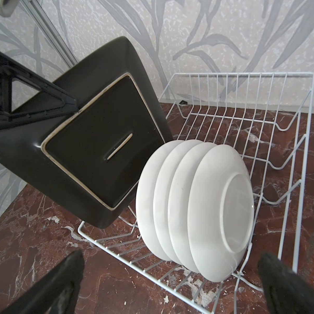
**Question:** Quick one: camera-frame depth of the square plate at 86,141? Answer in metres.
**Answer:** 0.23 m

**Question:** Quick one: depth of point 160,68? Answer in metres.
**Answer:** 0.59 m

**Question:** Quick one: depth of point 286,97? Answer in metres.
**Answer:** 0.47 m

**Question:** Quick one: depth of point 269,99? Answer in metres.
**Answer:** 0.49 m

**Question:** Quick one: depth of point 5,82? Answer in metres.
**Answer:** 0.17 m

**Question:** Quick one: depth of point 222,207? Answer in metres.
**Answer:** 0.23 m

